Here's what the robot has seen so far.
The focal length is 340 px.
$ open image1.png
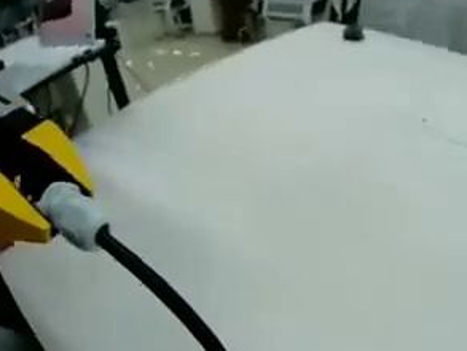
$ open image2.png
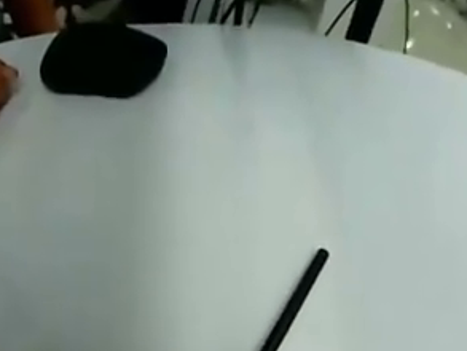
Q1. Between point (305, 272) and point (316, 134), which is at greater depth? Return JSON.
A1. {"value": "point (316, 134)"}

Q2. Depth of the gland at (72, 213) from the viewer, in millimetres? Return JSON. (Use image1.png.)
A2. {"value_mm": 109}

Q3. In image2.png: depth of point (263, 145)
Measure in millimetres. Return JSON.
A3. {"value_mm": 201}

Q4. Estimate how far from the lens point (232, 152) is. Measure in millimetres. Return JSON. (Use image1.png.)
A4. {"value_mm": 473}

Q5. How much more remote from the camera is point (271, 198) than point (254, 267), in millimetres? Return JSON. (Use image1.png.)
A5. {"value_mm": 76}

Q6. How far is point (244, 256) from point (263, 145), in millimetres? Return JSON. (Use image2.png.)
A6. {"value_mm": 73}

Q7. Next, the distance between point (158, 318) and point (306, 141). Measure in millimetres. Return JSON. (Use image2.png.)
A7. {"value_mm": 136}

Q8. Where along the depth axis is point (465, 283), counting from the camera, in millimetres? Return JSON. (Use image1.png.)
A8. {"value_mm": 258}

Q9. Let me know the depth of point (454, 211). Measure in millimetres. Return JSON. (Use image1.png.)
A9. {"value_mm": 335}

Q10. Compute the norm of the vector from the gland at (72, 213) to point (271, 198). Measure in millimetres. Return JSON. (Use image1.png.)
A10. {"value_mm": 295}

